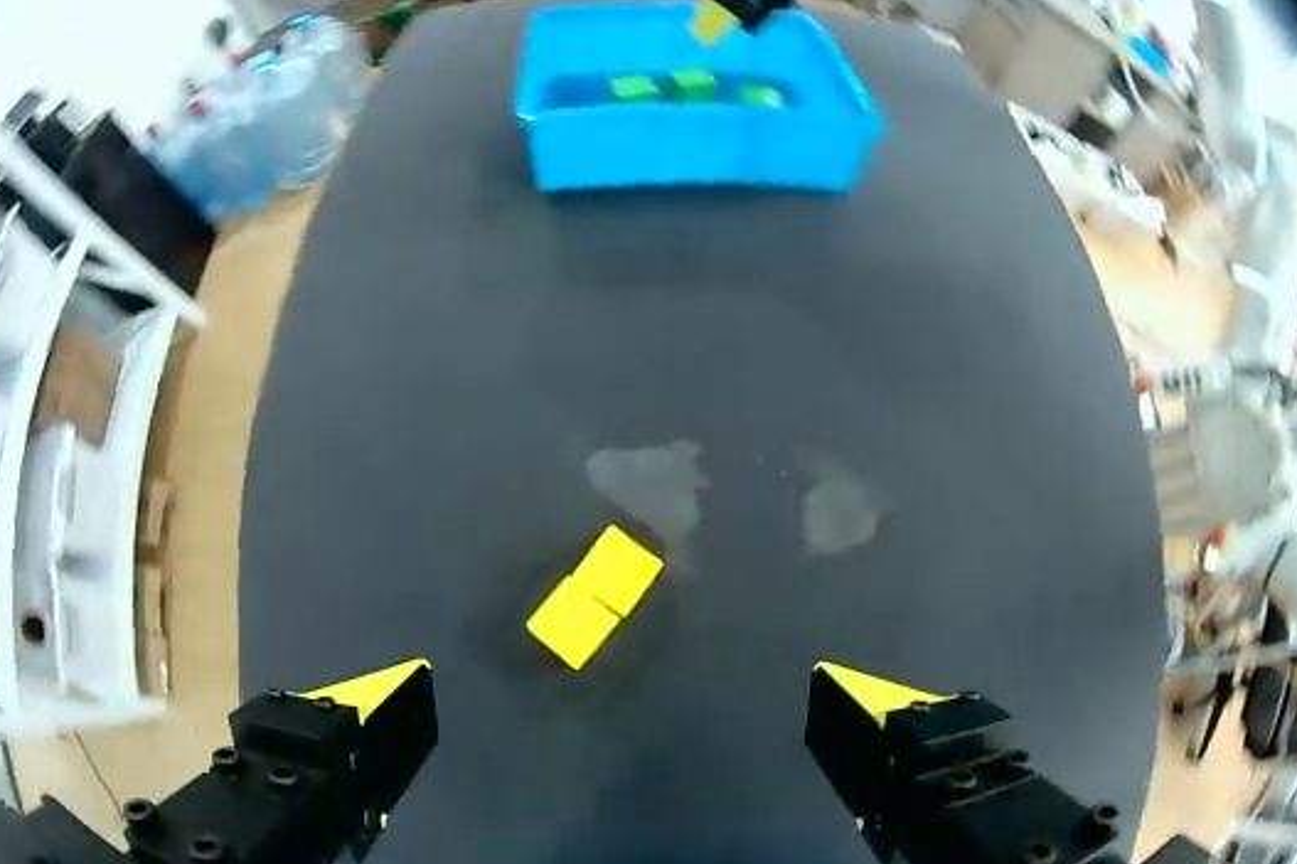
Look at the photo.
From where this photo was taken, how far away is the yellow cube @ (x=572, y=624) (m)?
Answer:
Looking through the camera, the yellow cube @ (x=572, y=624) is about 0.221 m away.
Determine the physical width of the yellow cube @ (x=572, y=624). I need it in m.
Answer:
Side to side, the width of the yellow cube @ (x=572, y=624) is about 0.030 m.
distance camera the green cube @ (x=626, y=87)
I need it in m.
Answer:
Measured from the camera, the green cube @ (x=626, y=87) is 0.296 m away.
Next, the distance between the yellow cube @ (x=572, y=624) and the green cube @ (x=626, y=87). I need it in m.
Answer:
Measured point to point, the yellow cube @ (x=572, y=624) and the green cube @ (x=626, y=87) are 0.356 m apart.
